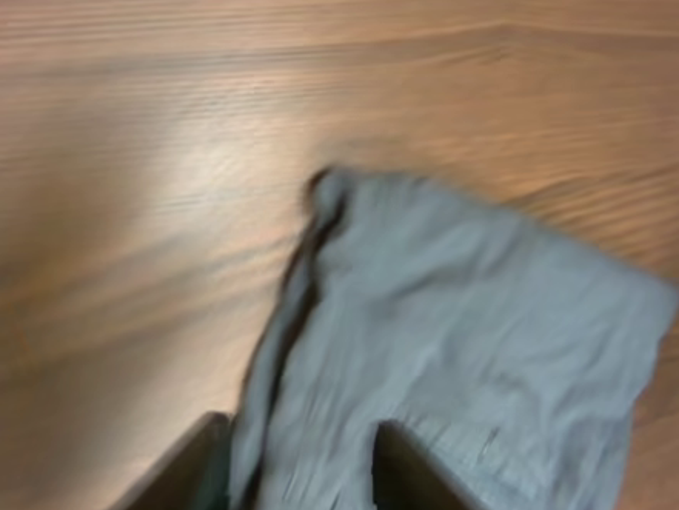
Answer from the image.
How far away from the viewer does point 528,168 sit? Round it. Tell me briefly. Point 528,168 appears at a camera distance of 0.34 metres.
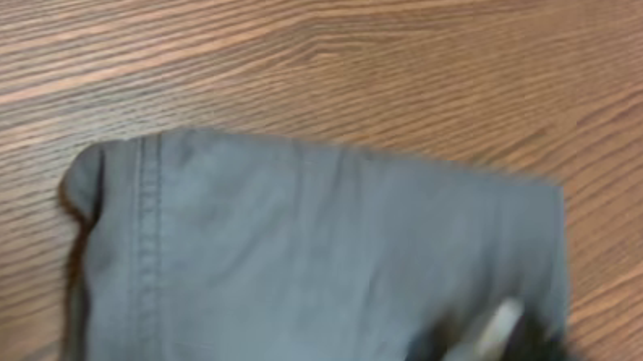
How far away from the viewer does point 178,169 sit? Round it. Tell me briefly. Point 178,169 appears at a camera distance of 0.24 metres.
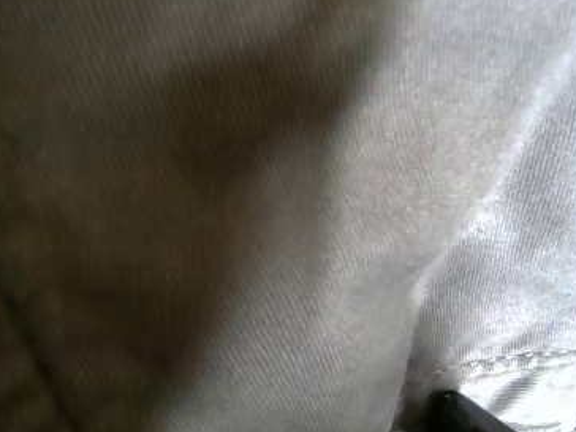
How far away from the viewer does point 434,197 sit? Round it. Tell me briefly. Point 434,197 appears at a camera distance of 0.08 metres.
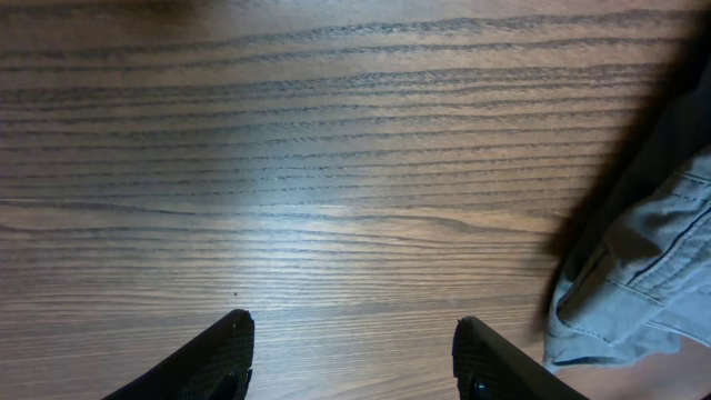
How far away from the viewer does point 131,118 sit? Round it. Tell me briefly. Point 131,118 appears at a camera distance of 0.12 metres.
